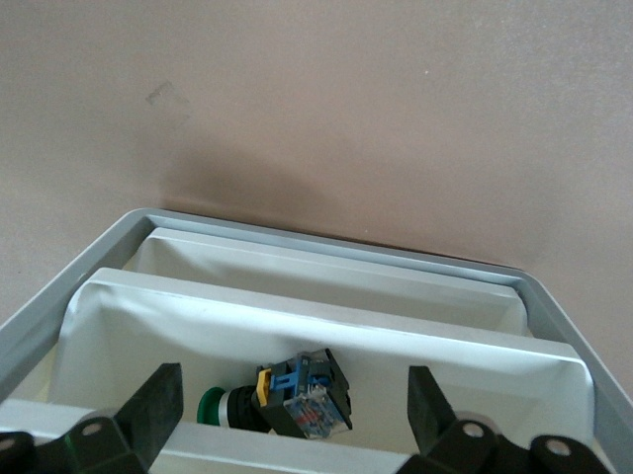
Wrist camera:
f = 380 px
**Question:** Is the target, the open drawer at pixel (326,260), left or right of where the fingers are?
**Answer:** right

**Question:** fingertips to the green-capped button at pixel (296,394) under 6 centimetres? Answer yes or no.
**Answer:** Yes

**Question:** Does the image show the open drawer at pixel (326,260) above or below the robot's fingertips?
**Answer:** Above

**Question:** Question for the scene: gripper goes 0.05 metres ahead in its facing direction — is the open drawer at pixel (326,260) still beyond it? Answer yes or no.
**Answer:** Yes

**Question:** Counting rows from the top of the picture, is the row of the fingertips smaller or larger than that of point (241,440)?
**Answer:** Smaller

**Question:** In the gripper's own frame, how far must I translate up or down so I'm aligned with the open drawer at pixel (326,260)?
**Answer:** 4.1 centimetres up

